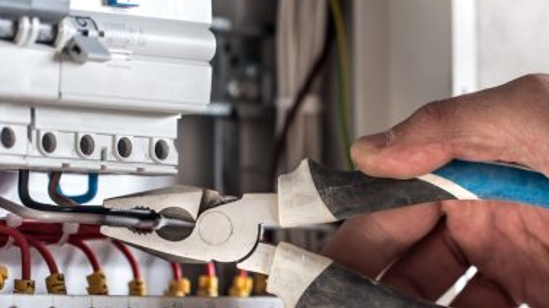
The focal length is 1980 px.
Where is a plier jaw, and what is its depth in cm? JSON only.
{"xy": [202, 220], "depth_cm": 76.4}
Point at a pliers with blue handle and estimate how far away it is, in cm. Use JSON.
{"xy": [333, 278], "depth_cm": 77.7}
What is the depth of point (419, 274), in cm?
87.4
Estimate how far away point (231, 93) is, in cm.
92.4
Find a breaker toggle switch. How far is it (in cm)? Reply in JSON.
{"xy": [87, 42], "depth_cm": 72.8}
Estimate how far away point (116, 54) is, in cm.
74.2
